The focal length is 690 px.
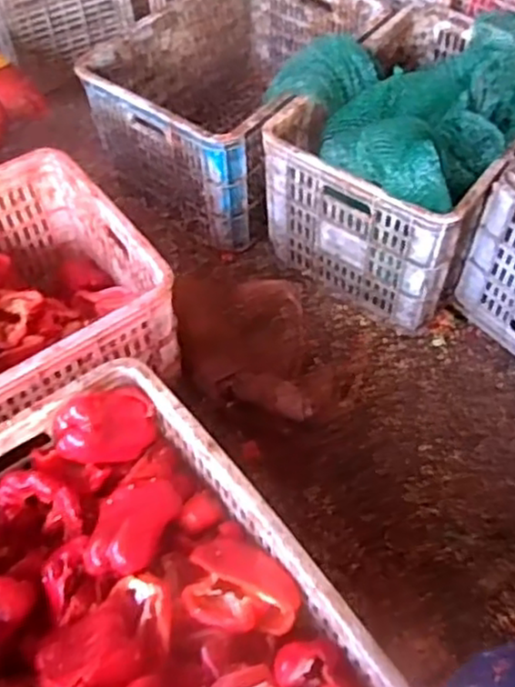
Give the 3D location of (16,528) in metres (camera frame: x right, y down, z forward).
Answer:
(-0.263, 0.203, 0.775)

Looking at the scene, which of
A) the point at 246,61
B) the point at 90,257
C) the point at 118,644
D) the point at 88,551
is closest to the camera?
the point at 118,644

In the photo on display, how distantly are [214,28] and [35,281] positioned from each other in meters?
0.676

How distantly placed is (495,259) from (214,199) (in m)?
0.486

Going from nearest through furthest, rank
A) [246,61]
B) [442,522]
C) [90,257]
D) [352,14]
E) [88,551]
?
[88,551] → [442,522] → [90,257] → [352,14] → [246,61]

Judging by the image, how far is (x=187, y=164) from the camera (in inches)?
46.22

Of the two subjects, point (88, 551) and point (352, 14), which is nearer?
point (88, 551)

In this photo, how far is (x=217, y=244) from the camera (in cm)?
129.0

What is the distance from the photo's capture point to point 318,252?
3.882ft

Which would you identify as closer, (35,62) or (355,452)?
(355,452)

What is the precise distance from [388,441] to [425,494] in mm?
100

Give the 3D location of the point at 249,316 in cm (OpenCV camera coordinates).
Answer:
(-1.3, -4.7, 119.4)

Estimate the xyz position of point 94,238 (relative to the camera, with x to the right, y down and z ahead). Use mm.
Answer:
(-258, -167, 1106)

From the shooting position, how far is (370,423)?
1087 mm

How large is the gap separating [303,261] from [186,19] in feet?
1.823

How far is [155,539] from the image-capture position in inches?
29.57

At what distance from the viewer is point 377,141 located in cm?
95.9

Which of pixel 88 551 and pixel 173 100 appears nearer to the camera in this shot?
pixel 88 551

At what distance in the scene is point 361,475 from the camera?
1.039m

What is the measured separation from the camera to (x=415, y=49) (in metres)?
1.335

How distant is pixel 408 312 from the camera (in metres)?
1.147

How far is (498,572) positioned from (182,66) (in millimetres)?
1100

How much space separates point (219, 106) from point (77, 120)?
32.8 centimetres
